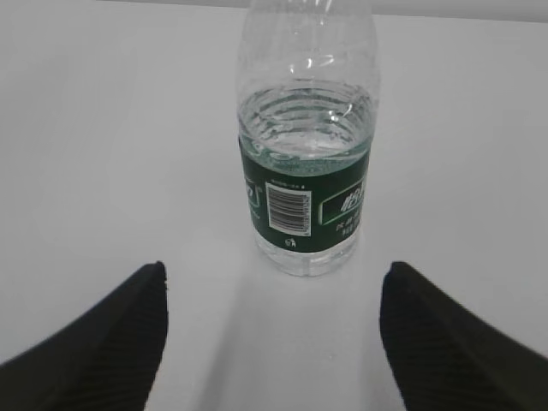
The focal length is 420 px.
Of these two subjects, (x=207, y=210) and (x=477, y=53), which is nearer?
(x=207, y=210)

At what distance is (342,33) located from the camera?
1.445 feet

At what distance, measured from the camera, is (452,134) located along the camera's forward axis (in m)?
0.313

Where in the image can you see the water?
(304, 128)

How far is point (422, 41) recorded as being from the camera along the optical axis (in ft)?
1.376

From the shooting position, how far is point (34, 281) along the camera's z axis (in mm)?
234

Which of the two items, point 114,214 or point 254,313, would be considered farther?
point 114,214

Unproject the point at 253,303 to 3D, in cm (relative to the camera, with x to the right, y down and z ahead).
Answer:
(-1.2, 5.9, 21.9)

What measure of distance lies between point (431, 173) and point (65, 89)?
32.0 cm

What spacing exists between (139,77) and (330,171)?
281mm

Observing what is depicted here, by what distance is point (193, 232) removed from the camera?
0.256 meters

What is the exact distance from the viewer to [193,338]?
207 mm

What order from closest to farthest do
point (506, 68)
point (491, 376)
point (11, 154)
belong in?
point (491, 376), point (11, 154), point (506, 68)

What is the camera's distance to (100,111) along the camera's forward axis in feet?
1.159

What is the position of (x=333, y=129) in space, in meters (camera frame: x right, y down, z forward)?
(0.023, -0.024, 0.165)

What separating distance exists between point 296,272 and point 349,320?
3.6 cm

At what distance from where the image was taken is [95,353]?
0.247 ft

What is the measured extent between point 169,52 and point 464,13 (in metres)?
0.326
